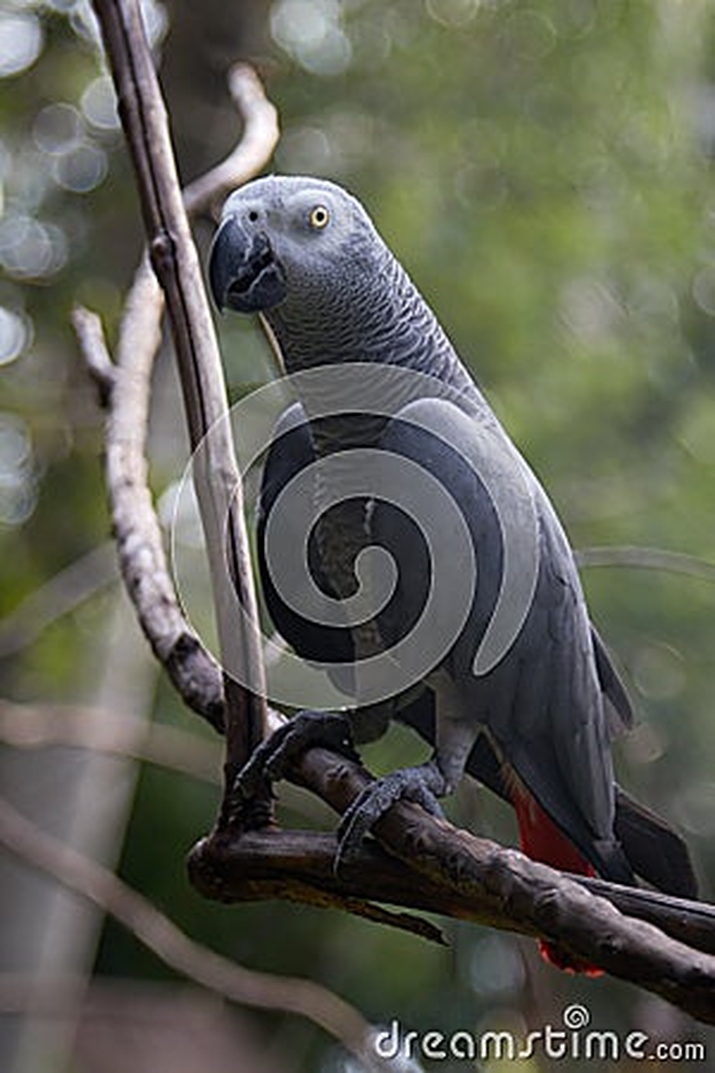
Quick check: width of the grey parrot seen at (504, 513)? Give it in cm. 11.4 cm
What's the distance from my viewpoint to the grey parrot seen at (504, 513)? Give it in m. 0.806 m
